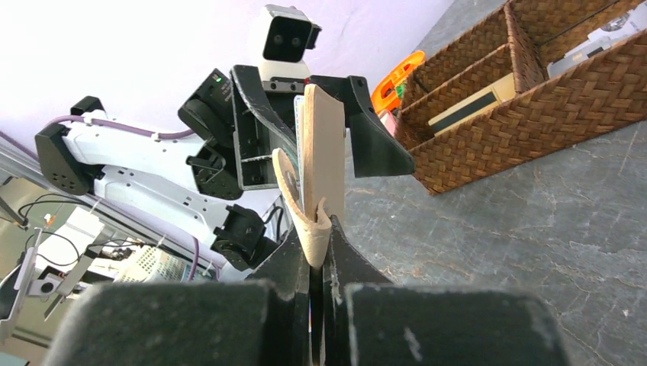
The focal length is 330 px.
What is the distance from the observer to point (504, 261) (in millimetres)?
292

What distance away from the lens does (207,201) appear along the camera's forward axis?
0.532 m

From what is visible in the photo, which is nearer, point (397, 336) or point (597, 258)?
point (397, 336)

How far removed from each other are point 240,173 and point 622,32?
0.395m

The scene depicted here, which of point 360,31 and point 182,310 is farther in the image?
point 360,31

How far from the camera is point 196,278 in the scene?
2.826ft

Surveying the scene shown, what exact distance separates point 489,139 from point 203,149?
12.55 inches

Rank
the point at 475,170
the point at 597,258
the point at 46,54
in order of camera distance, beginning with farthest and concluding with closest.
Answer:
the point at 46,54, the point at 475,170, the point at 597,258

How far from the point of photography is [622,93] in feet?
0.842

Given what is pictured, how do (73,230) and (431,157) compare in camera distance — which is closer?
(431,157)

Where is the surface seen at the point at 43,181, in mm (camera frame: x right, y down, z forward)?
(-605, -5, 711)

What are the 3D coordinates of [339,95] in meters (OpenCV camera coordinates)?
(0.018, -0.088, 0.328)

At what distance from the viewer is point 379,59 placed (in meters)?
0.822

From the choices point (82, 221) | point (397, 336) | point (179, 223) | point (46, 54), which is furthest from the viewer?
point (82, 221)

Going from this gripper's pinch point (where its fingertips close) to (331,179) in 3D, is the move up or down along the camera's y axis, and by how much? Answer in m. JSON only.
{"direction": "up", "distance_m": 0.018}

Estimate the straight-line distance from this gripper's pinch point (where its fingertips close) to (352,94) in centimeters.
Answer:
20.0

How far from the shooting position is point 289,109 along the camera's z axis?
309 millimetres

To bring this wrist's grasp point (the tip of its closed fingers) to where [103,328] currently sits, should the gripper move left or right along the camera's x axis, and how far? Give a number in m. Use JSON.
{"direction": "left", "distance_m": 0.019}

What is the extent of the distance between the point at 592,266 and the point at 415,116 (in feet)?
0.861

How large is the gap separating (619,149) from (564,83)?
0.243 ft

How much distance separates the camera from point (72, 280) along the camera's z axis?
0.818 m

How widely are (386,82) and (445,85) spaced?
1.022 ft

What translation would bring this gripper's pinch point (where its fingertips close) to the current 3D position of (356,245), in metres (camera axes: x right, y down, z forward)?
(0.053, 0.074, 0.336)

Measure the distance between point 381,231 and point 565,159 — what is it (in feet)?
0.748

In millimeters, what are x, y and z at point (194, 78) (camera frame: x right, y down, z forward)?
(-285, -238, 737)

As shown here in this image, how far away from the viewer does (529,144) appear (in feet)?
1.030

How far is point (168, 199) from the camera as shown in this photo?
50.6 cm
